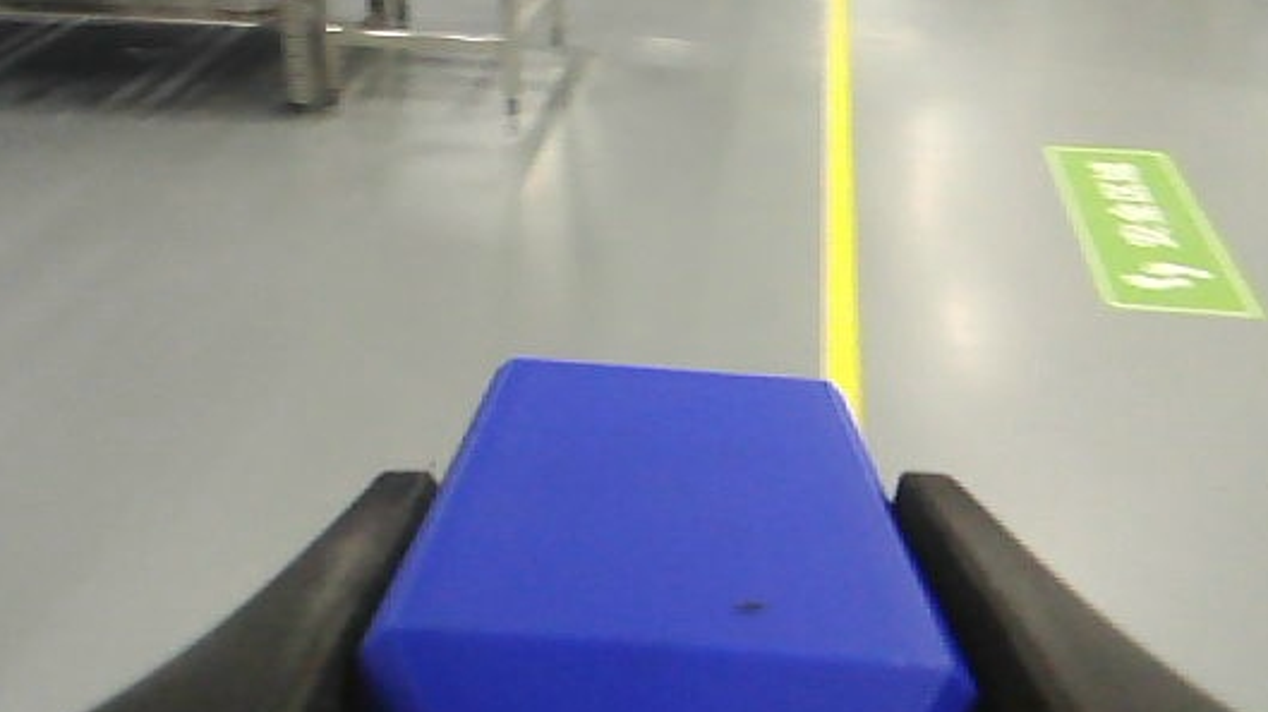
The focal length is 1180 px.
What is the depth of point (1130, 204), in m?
2.556
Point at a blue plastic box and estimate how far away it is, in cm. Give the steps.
Location: (662, 655)
Edges: (375, 619), (940, 619)
Span in pixels = 940 − 375 = 565 px
Real span ≈ 4.4 cm
Distance from the camera = focal length × real span / span in pixels = 1180 × 4.4 / 565 = 9.2 cm
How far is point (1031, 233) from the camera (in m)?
2.432
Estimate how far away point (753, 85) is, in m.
3.162
